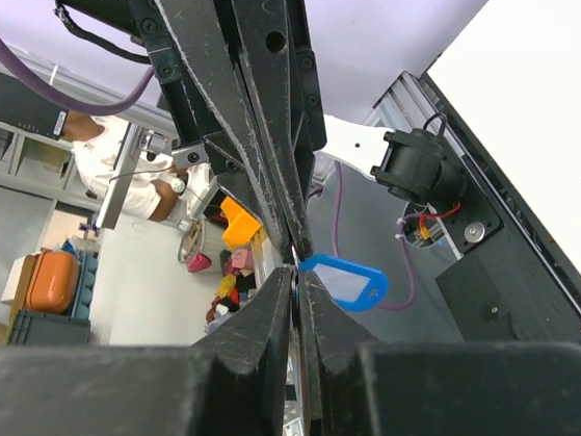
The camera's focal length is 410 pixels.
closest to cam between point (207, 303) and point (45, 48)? Pretty sure it's point (45, 48).
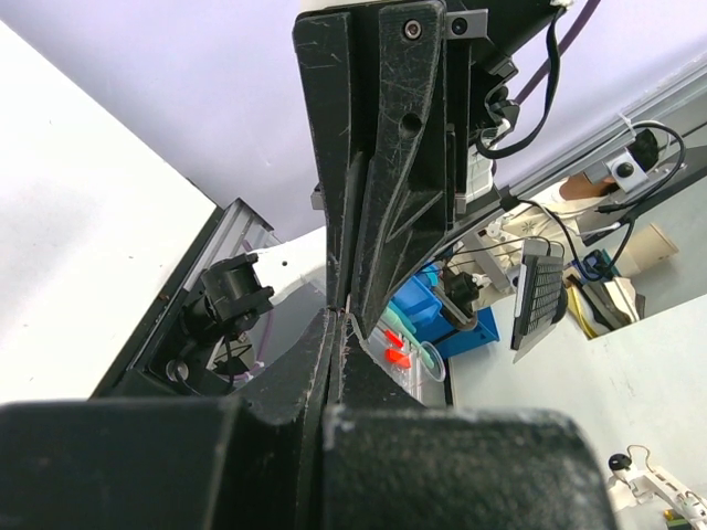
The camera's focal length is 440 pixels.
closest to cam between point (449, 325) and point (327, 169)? Pretty sure it's point (327, 169).
